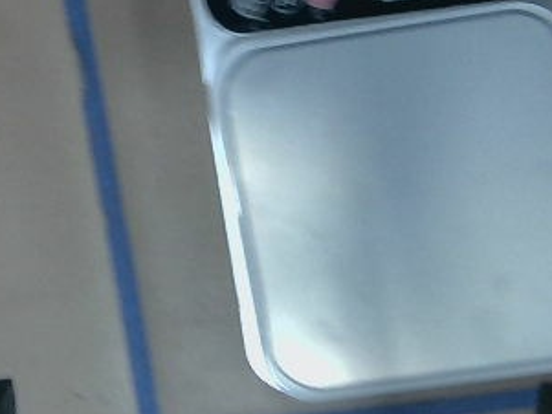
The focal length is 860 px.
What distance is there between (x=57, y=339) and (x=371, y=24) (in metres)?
0.204

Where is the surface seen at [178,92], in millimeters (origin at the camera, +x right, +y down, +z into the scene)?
(-43, -51, 376)

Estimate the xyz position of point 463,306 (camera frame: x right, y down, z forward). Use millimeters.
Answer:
(79, 42, 378)

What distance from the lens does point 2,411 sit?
0.424ft

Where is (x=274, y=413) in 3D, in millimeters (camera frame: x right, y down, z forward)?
(-2, 97, 420)

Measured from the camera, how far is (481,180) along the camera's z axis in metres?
0.364

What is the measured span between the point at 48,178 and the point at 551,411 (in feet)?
0.942

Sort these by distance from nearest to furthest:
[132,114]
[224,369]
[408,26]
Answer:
[408,26], [132,114], [224,369]

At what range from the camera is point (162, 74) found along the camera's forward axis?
37.3cm

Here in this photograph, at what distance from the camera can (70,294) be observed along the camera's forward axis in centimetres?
39.8

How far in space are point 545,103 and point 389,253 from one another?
0.088 metres

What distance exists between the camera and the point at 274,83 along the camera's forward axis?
1.138 feet

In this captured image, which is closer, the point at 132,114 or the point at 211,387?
the point at 132,114

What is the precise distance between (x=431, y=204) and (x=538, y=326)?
2.82 inches

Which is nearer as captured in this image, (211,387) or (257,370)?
(257,370)

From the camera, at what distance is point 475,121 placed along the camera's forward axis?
0.358 meters

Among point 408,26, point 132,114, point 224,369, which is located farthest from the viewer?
point 224,369

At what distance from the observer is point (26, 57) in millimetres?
369

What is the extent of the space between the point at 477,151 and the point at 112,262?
0.553ft

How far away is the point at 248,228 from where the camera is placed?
0.362 metres

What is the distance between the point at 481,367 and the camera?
38.7cm

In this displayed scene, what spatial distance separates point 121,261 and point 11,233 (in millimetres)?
52

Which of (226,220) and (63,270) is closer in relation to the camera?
(226,220)
